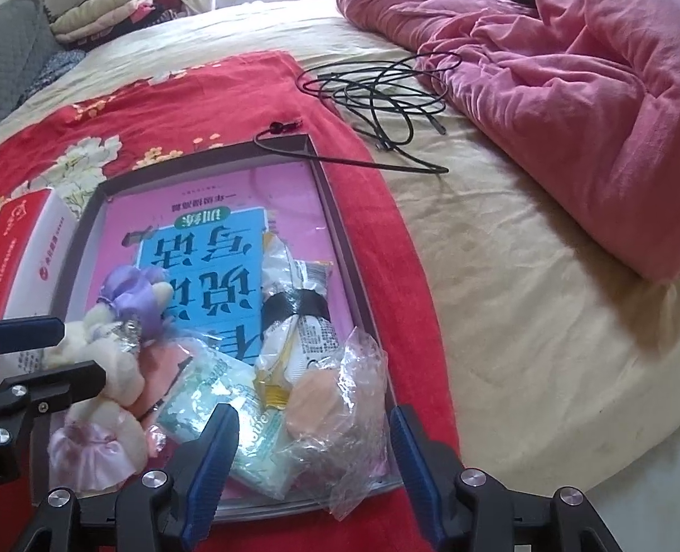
Looking at this photo, would you say point (153,263) is nearer to the camera than point (513,413)? True or false?
Answer:
False
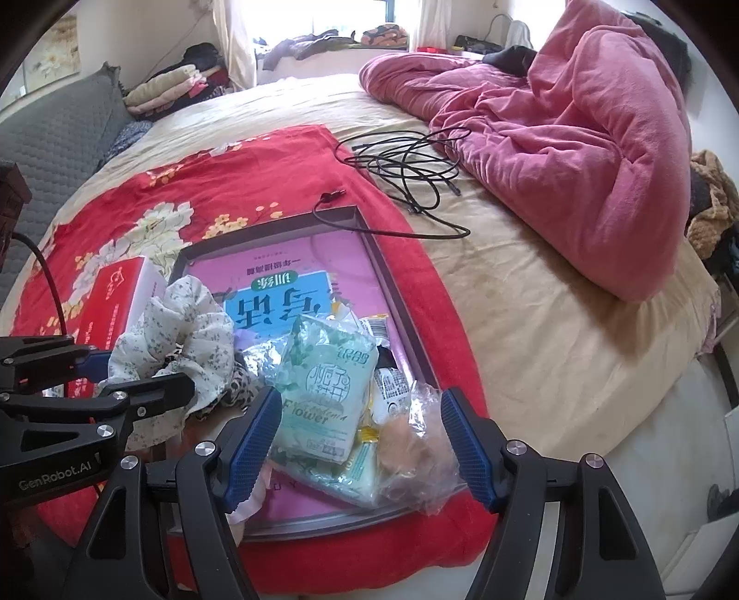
Looking at this photo, would you say point (265,403) is nearer to the camera than point (318,156)? True or false?
Answer:
True
